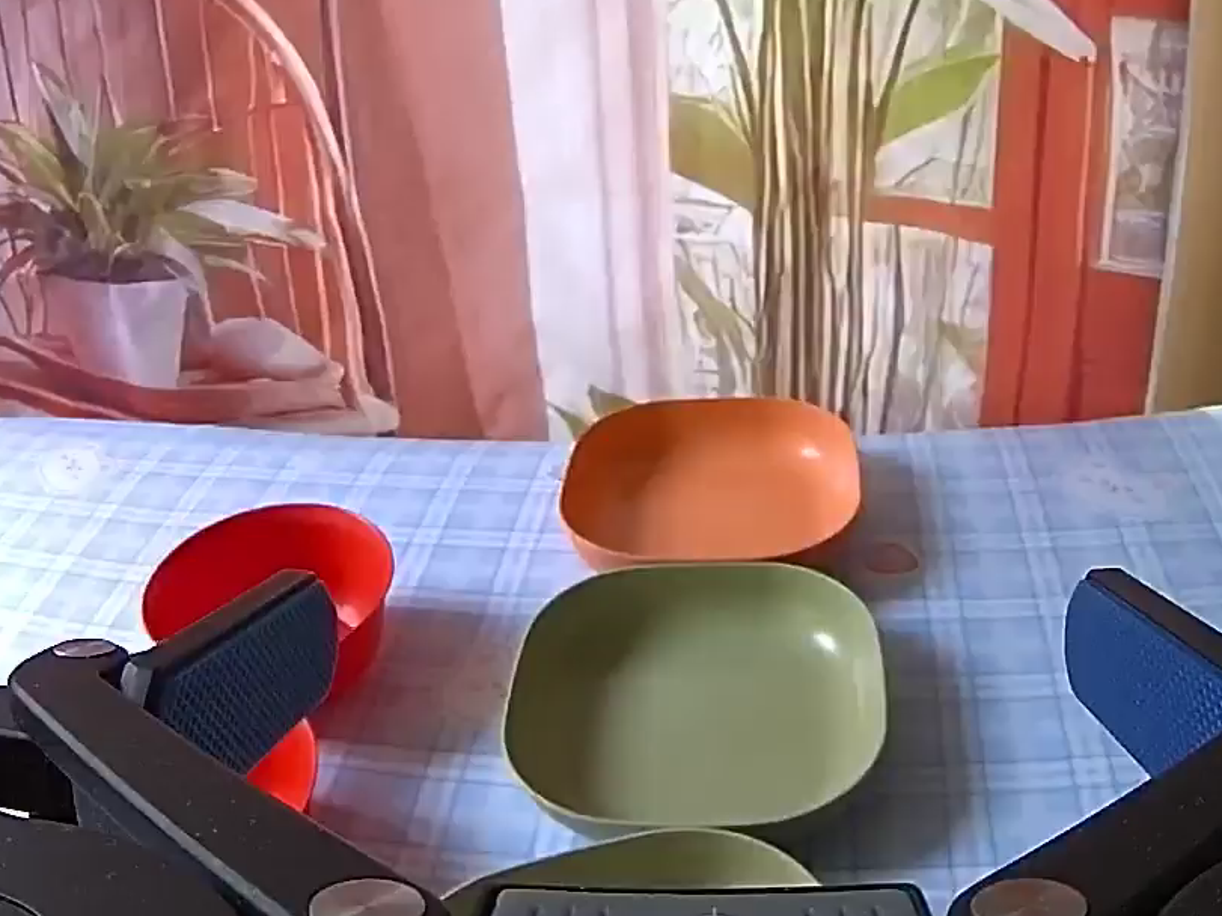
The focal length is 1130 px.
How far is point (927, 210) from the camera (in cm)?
65.0
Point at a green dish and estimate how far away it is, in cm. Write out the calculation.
Location: (724, 698)
Edge pixels: (507, 705), (885, 690)
Apparent span = √((885 − 507)² + (705 − 690)²) = 378 px
Physical span ≈ 15.0 cm
Distance from the camera = focal length × physical span / apparent span = 1130 × 15.0 / 378 = 44.8 cm
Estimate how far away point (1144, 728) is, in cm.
10.6
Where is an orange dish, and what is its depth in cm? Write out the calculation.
Location: (707, 473)
Edge pixels: (563, 488), (859, 473)
Apparent span = √((859 − 563)² + (488 − 473)²) = 296 px
Physical span ≈ 15.2 cm
Distance from the camera = focal length × physical span / apparent span = 1130 × 15.2 / 296 = 58.0 cm
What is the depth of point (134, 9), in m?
0.66
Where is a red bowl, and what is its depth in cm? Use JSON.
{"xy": [330, 541], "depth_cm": 50.3}
